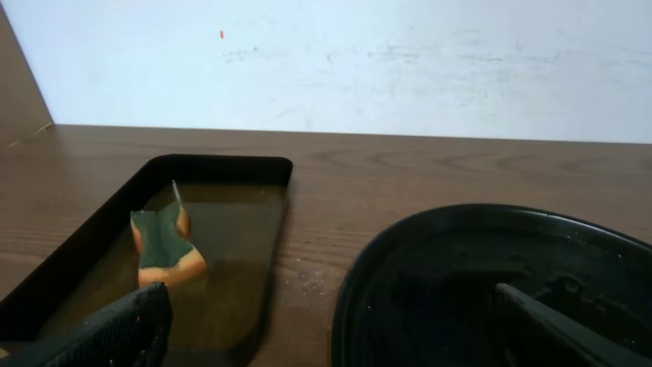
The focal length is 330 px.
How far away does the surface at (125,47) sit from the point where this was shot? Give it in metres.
0.552 m, roughly.
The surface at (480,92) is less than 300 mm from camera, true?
no
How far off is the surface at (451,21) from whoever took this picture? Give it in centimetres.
That's 50.9 cm.
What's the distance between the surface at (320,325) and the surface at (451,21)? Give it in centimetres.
It's about 48.0 cm.
